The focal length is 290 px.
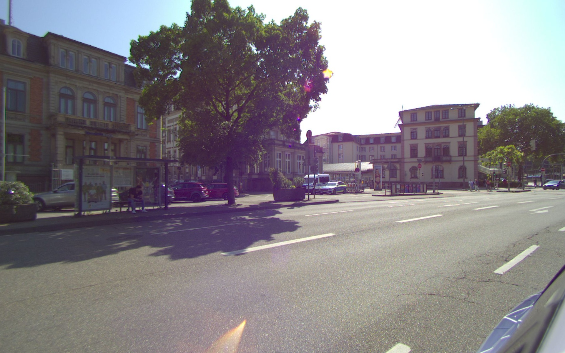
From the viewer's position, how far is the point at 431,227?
8.33 meters

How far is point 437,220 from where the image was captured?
9628 mm

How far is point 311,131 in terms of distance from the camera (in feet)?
60.8

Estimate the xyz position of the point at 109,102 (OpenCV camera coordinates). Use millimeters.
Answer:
(-16700, -6706, 28881)

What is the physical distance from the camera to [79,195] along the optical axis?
11.2 metres

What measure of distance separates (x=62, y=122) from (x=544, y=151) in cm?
9716

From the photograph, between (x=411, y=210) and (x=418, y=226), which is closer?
(x=418, y=226)

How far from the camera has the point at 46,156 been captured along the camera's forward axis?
24.9m

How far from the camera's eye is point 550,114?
6614 cm

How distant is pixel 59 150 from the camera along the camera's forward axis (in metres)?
23.5

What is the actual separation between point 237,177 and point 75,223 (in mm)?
30930

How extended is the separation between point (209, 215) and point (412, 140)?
58621 millimetres

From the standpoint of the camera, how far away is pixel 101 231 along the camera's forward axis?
29.1 feet

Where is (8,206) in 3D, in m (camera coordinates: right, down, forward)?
(-9.07, 1.07, 9.81)

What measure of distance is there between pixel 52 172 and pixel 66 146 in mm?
6383

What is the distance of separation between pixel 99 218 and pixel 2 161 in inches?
762

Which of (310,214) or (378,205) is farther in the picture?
(378,205)

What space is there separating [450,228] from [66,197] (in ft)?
61.0

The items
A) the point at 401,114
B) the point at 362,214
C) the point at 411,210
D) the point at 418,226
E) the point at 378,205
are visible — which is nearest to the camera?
the point at 418,226

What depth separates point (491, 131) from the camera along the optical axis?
71.2m

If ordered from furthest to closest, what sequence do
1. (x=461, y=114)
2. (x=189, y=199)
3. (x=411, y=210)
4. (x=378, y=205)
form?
(x=461, y=114)
(x=189, y=199)
(x=378, y=205)
(x=411, y=210)

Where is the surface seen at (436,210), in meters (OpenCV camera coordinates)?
(6.92, 1.57, 12.79)
